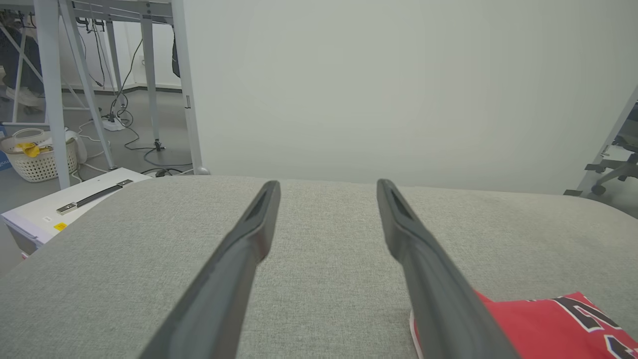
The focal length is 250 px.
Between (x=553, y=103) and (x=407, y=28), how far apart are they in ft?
1.356

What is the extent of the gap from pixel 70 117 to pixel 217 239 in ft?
6.736

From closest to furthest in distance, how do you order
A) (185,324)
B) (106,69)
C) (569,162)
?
(185,324), (569,162), (106,69)

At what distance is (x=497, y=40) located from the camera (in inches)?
20.38

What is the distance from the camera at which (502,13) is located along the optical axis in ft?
1.625

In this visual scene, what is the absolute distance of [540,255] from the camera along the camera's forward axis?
12.28 inches

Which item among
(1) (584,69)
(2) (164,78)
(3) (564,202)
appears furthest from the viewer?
(2) (164,78)

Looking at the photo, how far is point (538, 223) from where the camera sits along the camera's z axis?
15.21 inches

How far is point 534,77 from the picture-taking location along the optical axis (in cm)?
54.7

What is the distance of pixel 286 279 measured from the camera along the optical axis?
0.810ft

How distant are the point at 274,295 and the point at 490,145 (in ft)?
2.155

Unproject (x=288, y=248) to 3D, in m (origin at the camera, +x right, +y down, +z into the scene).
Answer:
(-0.035, 0.090, 0.285)

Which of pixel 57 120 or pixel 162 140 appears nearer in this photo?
pixel 57 120

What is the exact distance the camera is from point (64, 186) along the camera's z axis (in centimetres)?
79.7

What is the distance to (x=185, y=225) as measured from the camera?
30.9cm

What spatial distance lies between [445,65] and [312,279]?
0.548m

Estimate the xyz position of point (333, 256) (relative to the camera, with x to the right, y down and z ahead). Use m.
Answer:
(0.017, 0.098, 0.280)

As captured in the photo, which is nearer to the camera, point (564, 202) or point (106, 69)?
point (564, 202)

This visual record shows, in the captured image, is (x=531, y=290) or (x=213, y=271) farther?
(x=531, y=290)

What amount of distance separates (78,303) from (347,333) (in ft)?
0.798

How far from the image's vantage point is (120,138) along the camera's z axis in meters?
1.347

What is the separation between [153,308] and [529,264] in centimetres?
42.0

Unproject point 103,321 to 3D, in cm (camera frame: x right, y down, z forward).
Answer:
(-18.1, 12.7, 19.4)
